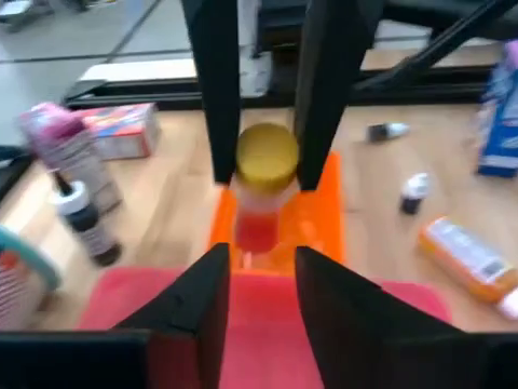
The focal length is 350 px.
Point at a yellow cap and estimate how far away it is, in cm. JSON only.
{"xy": [267, 144], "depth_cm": 8.3}
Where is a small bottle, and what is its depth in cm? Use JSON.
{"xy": [70, 199], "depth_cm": 30.2}
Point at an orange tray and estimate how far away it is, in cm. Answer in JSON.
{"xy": [310, 227], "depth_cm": 35.3}
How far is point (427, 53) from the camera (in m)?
0.460
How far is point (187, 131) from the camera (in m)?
0.520
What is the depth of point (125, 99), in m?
0.577
